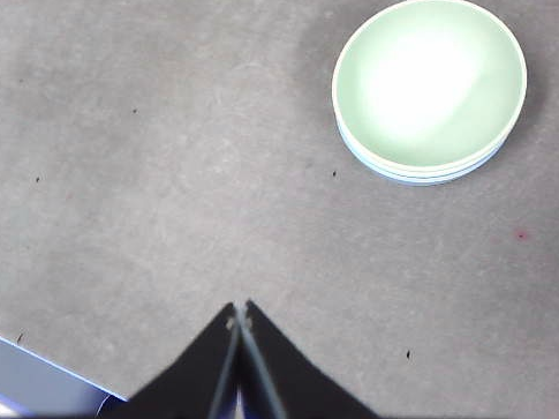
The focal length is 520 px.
camera range to the stacked bowls: 440 mm
width of the stacked bowls in scene: 136 mm
3D dist the grey worktop near (93, 171) to the stacked bowls near (430, 91): 324 mm
